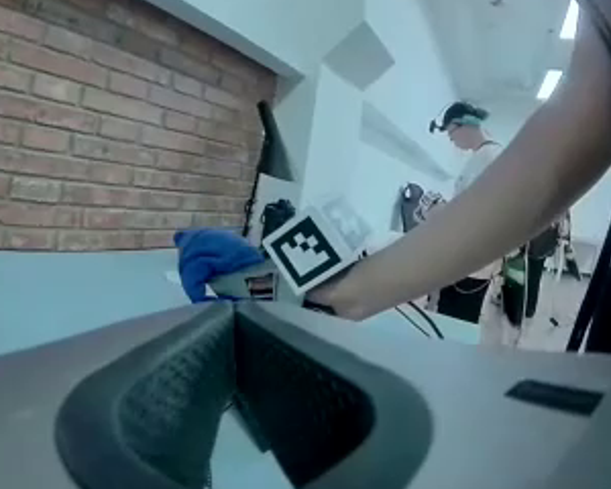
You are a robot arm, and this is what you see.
* **sensor-to-pixel <64, 62> distance:** 18.2in
* **sensor-to-pixel <442, 168> distance:** 138.8in
* **sensor-to-pixel <345, 375> distance:** 3.1in
* **sensor-to-pixel <414, 41> distance:** 83.8in
* **sensor-to-pixel <153, 9> distance:** 23.1in
* **sensor-to-pixel <314, 74> distance:** 39.8in
* **depth of pixel <365, 312>:** 13.6in
